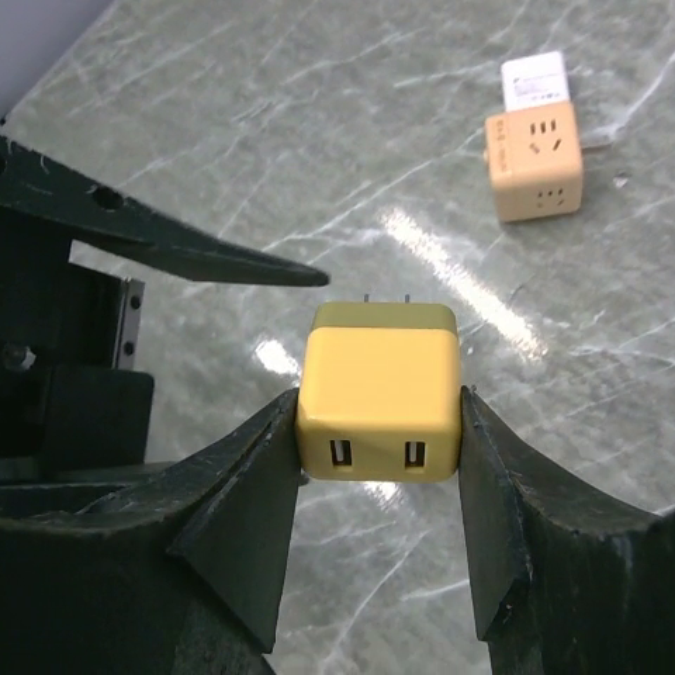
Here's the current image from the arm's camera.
(1) Seen from the camera, does reaching the socket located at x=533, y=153 from its right put the hand between the yellow plug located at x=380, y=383 and the socket?
Solution: no
(2) If pixel size alone were used to judge real size, would that method underestimate or overestimate the socket relative to the yellow plug?
Solution: underestimate
(3) From the viewpoint of someone standing in front of the camera but facing away from the lens, on which side, left or right, does the yellow plug sit relative to the socket?
Solution: left
(4) Trimming the image upward from its lower edge, which of the yellow plug or the socket is the first to be trimmed off?
Solution: the yellow plug
(5) Moving at the same steady speed straight from the camera, which could the gripper reach last, the socket or the yellow plug?
Solution: the socket
